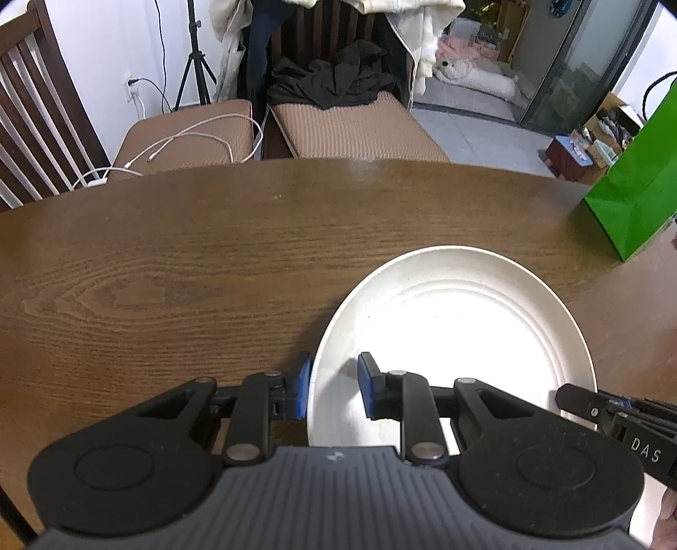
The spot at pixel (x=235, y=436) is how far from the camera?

6.3 centimeters

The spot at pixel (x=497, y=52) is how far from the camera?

237.6 centimeters

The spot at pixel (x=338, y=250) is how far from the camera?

23.1 centimeters

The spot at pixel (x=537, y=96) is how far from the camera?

159.9 centimeters

